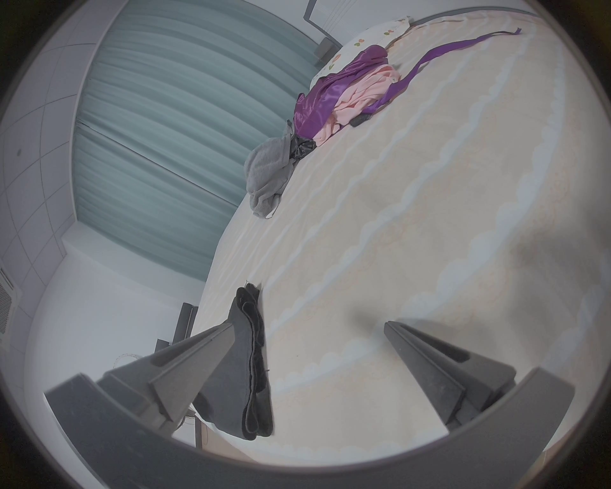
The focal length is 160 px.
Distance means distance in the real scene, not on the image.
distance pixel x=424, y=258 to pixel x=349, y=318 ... 0.073 metres
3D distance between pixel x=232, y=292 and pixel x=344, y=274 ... 0.375 metres
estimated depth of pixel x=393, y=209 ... 0.133 metres
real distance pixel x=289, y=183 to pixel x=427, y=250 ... 0.383 metres
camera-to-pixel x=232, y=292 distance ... 0.422 metres
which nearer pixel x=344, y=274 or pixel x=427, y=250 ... pixel x=427, y=250
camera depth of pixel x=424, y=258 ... 0.096 metres
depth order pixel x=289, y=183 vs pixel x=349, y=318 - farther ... pixel x=289, y=183
